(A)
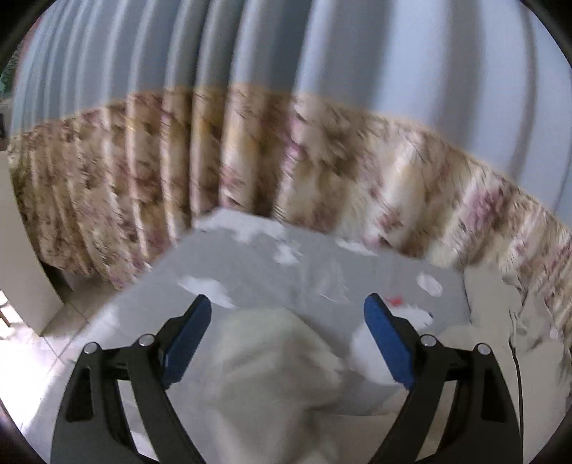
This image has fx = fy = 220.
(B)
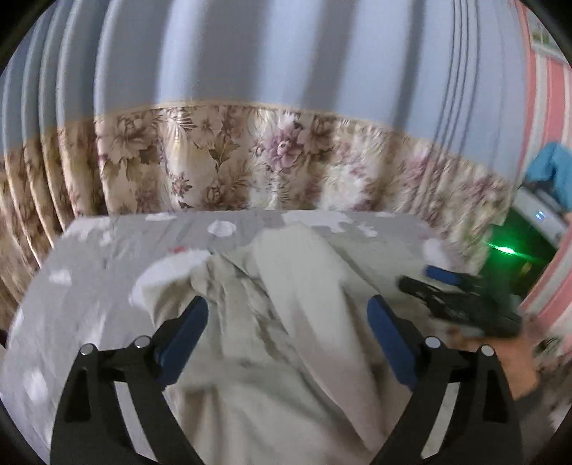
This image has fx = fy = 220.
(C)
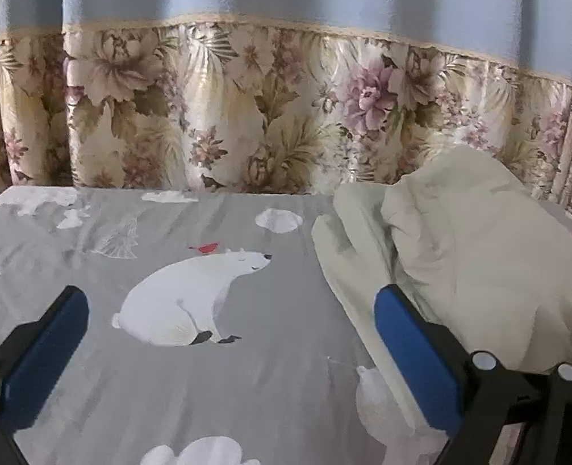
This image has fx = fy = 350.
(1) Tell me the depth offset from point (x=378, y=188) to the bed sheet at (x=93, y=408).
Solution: Approximately -17.0 centimeters.
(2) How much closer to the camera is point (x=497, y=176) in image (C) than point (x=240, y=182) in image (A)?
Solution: 9.6 centimeters.
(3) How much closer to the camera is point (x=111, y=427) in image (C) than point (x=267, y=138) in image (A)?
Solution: 25.4 centimeters.
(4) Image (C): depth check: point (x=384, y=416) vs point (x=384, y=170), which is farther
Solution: Point (x=384, y=170).
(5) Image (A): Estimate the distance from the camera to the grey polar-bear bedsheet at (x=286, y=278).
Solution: Approximately 30.7 centimeters.
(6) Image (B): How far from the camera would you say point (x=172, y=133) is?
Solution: Approximately 38.1 centimeters.
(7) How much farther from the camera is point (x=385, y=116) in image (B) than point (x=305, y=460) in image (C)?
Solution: 30.4 centimeters.
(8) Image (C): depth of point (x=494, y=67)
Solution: Approximately 49.3 centimeters.
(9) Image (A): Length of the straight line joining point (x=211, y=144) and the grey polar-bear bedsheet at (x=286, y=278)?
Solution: Approximately 32.6 centimeters.
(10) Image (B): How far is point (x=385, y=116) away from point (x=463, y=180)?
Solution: Approximately 50.6 centimeters.
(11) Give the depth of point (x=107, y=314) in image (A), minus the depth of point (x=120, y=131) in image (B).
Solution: -17.0 centimeters.
